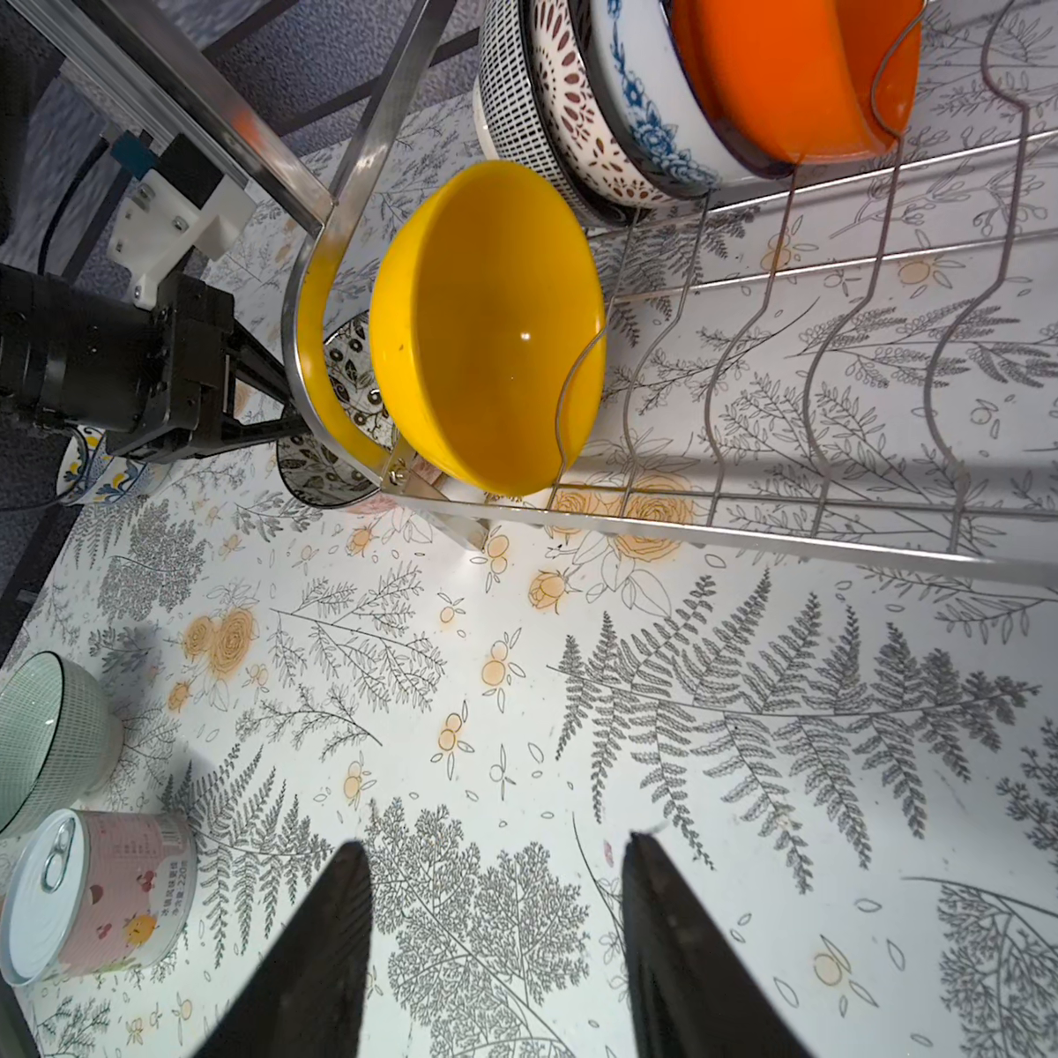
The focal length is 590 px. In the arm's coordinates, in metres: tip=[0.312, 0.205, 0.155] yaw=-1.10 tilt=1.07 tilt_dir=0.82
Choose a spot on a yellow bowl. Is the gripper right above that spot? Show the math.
Yellow bowl: at (484, 302)
Going straight down, the gripper lands at: (716, 879)
Offset right in the image ~ -0.032 m
Offset up in the image ~ 0.184 m
Image right, in the arm's axes = (cos(yaw), sin(yaw)) = (cos(-1.10), sin(-1.10)) = (0.454, -0.891)
Image up, in the arm's axes = (-sin(yaw), cos(yaw)) = (0.891, 0.454)
Move = offset right * image right + offset up * image up = -0.032 * (0.454, -0.891) + 0.184 * (0.891, 0.454) = (0.149, 0.112) m
New position = tip + move = (0.312, 0.205) + (0.149, 0.112) = (0.461, 0.317) m
Distance to move = sqrt(0.149**2 + 0.112**2) = 0.186 m
Lined up (within 0.02 m)? 0.186 >= 0.02, so no
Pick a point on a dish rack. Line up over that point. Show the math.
Dish rack: at (755, 446)
Going straight down, the gripper lands at: (716, 879)
Offset right in the image ~ 0.044 m
Offset up in the image ~ 0.150 m
Image right, in the arm's axes = (cos(yaw), sin(yaw)) = (cos(-1.10), sin(-1.10)) = (0.454, -0.891)
Image up, in the arm's axes = (-sin(yaw), cos(yaw)) = (0.891, 0.454)
Move = offset right * image right + offset up * image up = 0.044 * (0.454, -0.891) + 0.150 * (0.891, 0.454) = (0.154, 0.029) m
New position = tip + move = (0.312, 0.205) + (0.154, 0.029) = (0.466, 0.234) m
Distance to move = sqrt(0.154**2 + 0.029**2) = 0.157 m
Lined up to begin with (within 0.02 m)? 0.157 >= 0.02, so no
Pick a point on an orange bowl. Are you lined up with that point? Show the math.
Orange bowl: at (784, 60)
Going straight down, the gripper lands at: (716, 879)
Offset right in the image ~ 0.081 m
Offset up in the image ~ 0.194 m
Image right, in the arm's axes = (cos(yaw), sin(yaw)) = (cos(-1.10), sin(-1.10)) = (0.454, -0.891)
Image up, in the arm's axes = (-sin(yaw), cos(yaw)) = (0.891, 0.454)
Move = offset right * image right + offset up * image up = 0.081 * (0.454, -0.891) + 0.194 * (0.891, 0.454) = (0.210, 0.016) m
New position = tip + move = (0.312, 0.205) + (0.210, 0.016) = (0.522, 0.221) m
Distance to move = sqrt(0.210**2 + 0.016**2) = 0.211 m
Lined up (within 0.02 m)? 0.211 >= 0.02, so no
